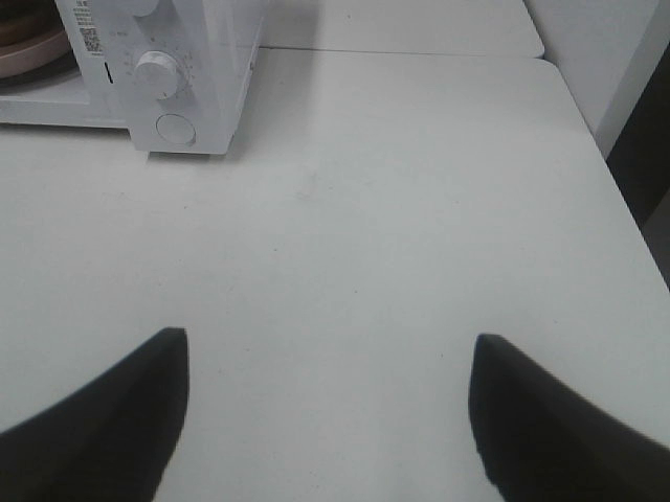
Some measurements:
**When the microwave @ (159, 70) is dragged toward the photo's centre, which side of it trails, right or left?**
Left.

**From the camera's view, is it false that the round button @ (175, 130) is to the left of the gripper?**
No.

